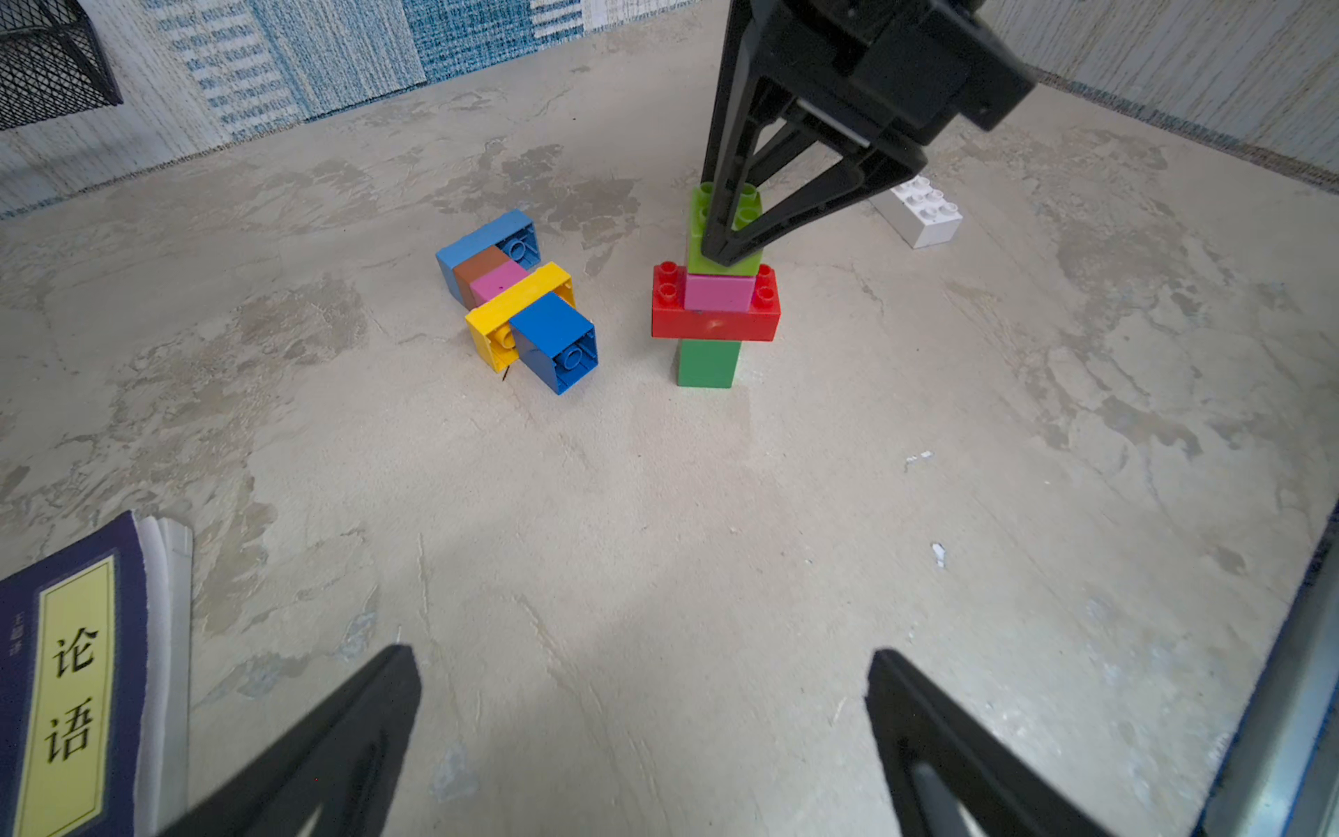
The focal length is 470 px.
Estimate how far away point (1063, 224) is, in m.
0.357
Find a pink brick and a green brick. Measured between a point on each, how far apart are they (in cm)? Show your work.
Pink brick: pixel (708, 291), depth ≈ 21.8 cm
Green brick: pixel (708, 358), depth ≈ 25.1 cm
Difference in the image plane ≈ 2.6 cm
Depth difference = 25.1 - 21.8 = 3.3 cm
Straight-line distance = √(difference in the image plane² + depth difference²) = √(2.6² + 3.3²) = 4.2 cm
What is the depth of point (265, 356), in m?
0.284
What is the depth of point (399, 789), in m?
0.170
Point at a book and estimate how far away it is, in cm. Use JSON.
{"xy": [95, 608], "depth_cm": 18.8}
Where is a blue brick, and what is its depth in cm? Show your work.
Position in the image: (555, 335)
Edge pixels: (528, 307), (584, 375)
Size in the image = √((584 - 528)² + (375 - 307)²) = 88 px
Physical size ≈ 4.7 cm
Distance = focal length × physical size / size in the image = 470 × 4.7 / 88 = 25.1 cm
